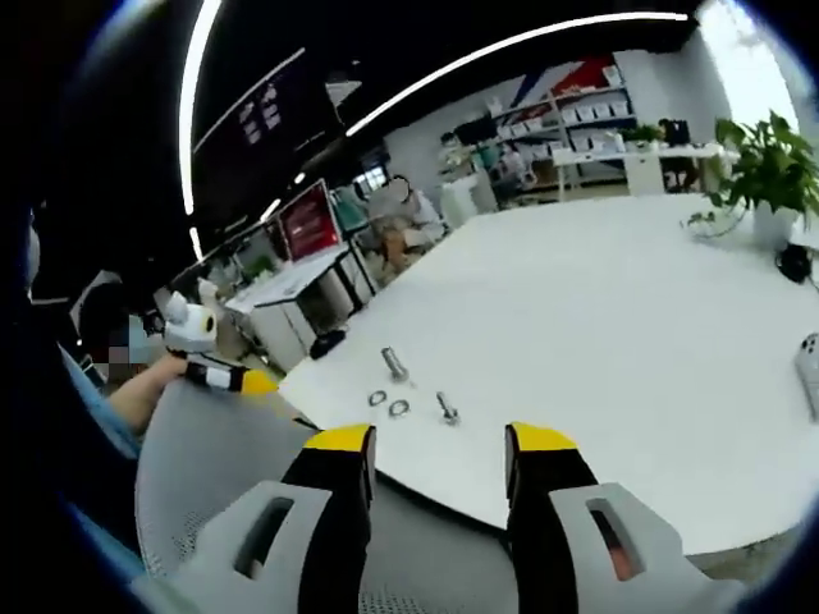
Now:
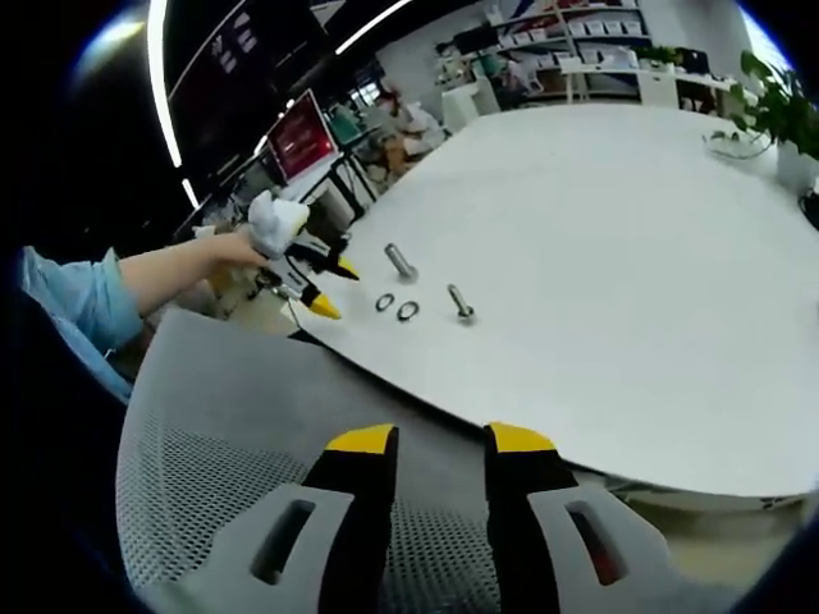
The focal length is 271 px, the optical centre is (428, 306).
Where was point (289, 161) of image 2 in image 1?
[296, 244]
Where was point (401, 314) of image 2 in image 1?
[392, 410]
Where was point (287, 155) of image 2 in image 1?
[295, 237]
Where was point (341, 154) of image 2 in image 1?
[345, 246]
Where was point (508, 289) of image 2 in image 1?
[491, 394]
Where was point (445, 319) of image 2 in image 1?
[433, 418]
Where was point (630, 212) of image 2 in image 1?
[607, 315]
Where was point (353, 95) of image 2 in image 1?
[359, 178]
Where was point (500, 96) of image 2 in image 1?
[497, 189]
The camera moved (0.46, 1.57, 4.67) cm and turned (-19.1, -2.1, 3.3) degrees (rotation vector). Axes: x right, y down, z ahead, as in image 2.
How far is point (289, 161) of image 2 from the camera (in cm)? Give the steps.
Match in image 1: (296, 244)
Lens distortion: too large to triangulate
Depth ≈ 77.5 cm
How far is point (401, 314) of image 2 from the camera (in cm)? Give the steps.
Match in image 1: (392, 410)
Lens distortion: small
Corrected for the turn = (392, 410) rotated by (19.1, 2.1, -3.3) degrees = (407, 316)
Shift in x = 407 − 401 = 6 px, too small to triangulate
Depth ≈ 39.2 cm
